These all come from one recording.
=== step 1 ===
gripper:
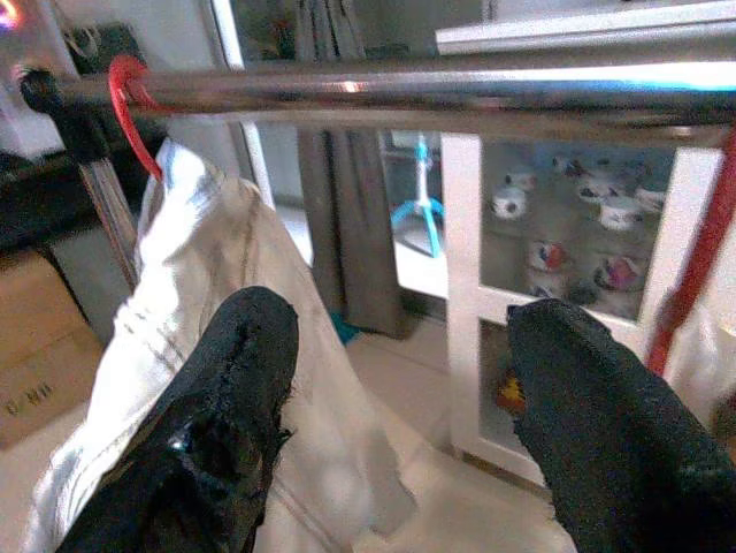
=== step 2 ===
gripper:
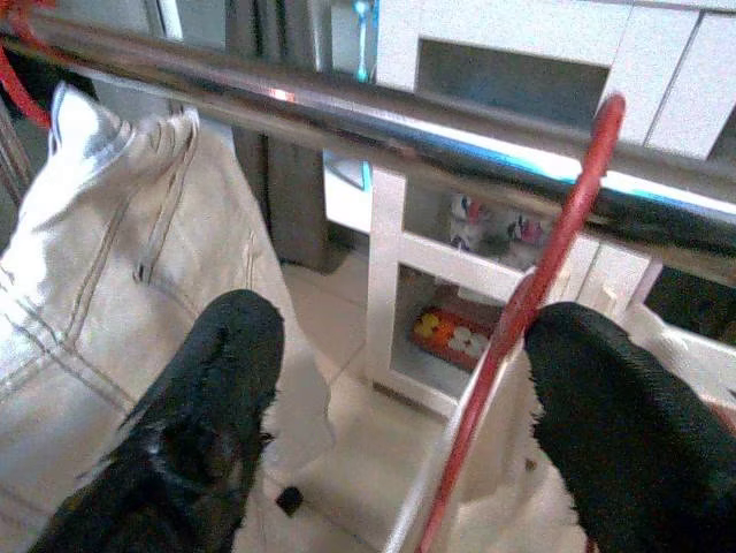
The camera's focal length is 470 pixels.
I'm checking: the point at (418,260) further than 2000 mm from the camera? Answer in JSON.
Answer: {"value": false}
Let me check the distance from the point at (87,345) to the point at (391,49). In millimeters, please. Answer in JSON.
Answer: {"value_mm": 538}
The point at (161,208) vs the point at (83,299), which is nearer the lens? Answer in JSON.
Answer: {"value": "point at (83,299)"}
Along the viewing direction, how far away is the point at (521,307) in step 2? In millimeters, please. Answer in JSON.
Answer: {"value_mm": 98}
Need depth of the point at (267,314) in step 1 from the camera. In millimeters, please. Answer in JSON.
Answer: {"value_mm": 88}
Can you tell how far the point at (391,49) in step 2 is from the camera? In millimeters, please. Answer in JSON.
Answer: {"value_mm": 613}
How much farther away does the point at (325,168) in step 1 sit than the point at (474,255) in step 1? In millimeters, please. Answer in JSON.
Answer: {"value_mm": 387}
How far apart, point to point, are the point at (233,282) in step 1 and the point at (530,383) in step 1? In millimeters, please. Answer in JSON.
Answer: {"value_mm": 213}
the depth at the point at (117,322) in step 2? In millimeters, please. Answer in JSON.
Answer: {"value_mm": 238}
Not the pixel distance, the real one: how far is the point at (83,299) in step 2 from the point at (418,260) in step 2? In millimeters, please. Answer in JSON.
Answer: {"value_mm": 617}
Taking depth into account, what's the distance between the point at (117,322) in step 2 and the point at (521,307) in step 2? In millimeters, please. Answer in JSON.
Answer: {"value_mm": 213}
